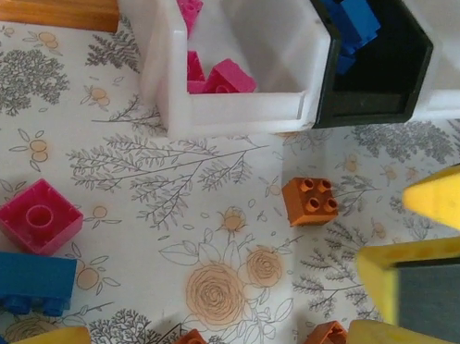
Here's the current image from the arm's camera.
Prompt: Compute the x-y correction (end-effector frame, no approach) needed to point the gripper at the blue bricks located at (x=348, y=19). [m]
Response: Right 0.119 metres and up 0.085 metres

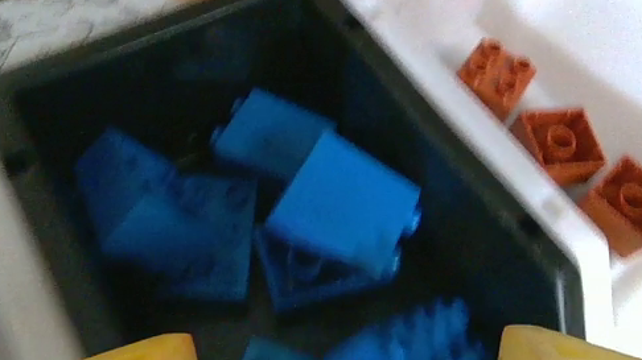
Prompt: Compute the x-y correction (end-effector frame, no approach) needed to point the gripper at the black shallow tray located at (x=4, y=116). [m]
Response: Left 0.097 metres and up 0.022 metres

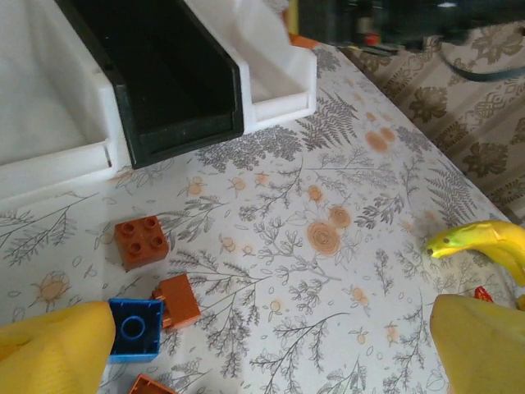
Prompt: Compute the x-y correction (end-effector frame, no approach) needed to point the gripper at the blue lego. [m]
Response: Left 0.080 metres and down 0.082 metres

